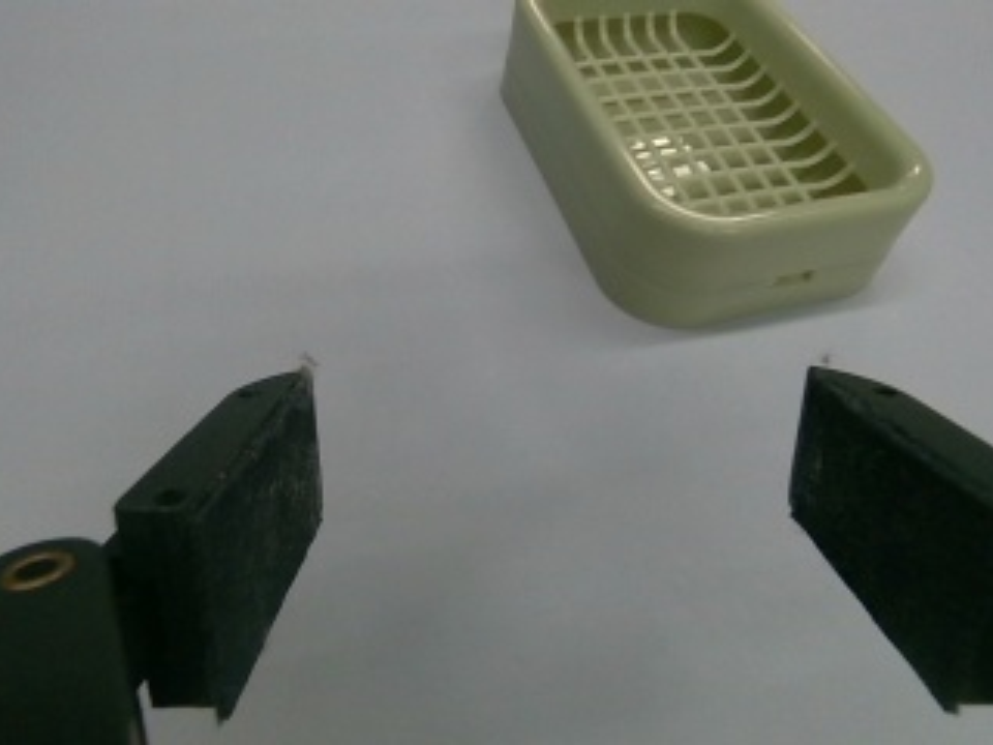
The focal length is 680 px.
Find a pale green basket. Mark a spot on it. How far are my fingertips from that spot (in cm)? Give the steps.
Where the fingertips would meet: at (544, 417), depth ≈ 11.4 cm
Pale green basket: at (712, 147), depth ≈ 19.4 cm
Forward = object depth - fingertip depth = 19.4 - 11.4 = 8.0 cm
Right of the fingertips ≈ 5.5 cm
Down from the fingertips ≈ -7.3 cm
Total distance = sqrt(forward^2 + right^2 + down^2) = sqrt(8.0^2 + 5.5^2 + (-7.3)^2) = 12.1 cm
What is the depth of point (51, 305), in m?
0.17
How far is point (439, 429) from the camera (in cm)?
15.4
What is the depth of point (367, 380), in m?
0.16
